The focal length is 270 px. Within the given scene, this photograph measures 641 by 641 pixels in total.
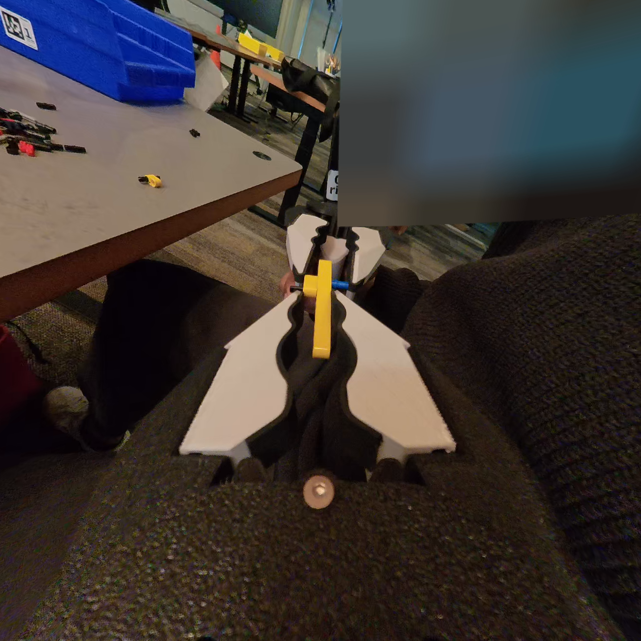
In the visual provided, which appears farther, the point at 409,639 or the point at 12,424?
the point at 12,424

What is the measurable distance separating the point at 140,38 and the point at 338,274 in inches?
25.46

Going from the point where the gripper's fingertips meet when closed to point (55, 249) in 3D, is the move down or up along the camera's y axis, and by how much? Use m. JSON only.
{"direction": "up", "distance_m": 0.033}

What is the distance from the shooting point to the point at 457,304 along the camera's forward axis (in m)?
0.237

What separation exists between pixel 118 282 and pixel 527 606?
479 mm

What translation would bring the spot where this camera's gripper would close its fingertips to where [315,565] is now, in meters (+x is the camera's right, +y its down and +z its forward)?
(-0.001, 0.053, -0.110)

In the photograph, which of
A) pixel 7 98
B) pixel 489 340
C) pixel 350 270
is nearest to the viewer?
pixel 350 270

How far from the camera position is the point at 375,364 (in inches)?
3.44

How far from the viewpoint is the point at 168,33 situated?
49.5 centimetres

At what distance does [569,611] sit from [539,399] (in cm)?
11.9

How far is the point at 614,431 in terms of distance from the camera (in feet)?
0.348

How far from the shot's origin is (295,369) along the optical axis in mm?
322

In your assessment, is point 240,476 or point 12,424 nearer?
point 240,476

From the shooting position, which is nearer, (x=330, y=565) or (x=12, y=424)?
(x=330, y=565)

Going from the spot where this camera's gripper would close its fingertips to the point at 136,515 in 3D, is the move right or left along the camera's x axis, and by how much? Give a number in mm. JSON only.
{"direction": "left", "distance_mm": 35}

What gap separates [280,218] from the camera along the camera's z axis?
1.884 m

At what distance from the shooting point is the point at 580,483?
0.109m

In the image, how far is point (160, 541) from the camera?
1.78 inches

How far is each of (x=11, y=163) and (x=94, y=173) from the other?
5.4 centimetres

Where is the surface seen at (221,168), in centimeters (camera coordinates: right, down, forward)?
(-14.3, -21.9, 38.6)

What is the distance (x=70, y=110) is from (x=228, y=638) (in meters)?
0.513

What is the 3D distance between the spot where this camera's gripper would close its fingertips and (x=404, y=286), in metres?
0.214

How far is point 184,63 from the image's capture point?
20.36 inches

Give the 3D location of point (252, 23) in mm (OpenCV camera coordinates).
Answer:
(-1114, -4893, 4431)

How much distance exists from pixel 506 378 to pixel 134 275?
0.463 meters

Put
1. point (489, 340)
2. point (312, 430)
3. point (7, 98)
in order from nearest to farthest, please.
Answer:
point (489, 340) < point (312, 430) < point (7, 98)

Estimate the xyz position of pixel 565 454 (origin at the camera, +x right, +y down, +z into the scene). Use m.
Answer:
(0.106, 0.058, 0.117)
